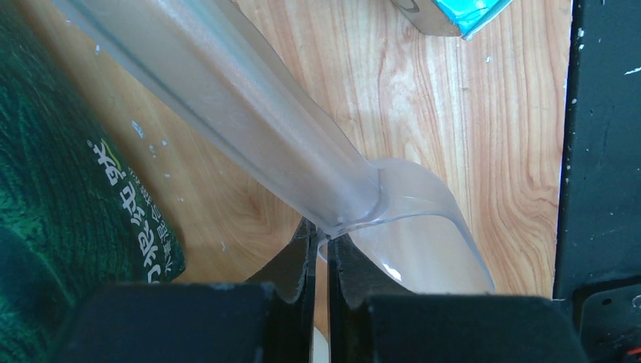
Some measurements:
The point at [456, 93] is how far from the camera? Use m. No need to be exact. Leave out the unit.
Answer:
0.16
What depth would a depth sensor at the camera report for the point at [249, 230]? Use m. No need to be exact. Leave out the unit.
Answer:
0.19
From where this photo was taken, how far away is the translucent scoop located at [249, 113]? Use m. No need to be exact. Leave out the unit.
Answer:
0.09
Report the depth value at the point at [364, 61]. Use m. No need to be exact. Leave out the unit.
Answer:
0.15
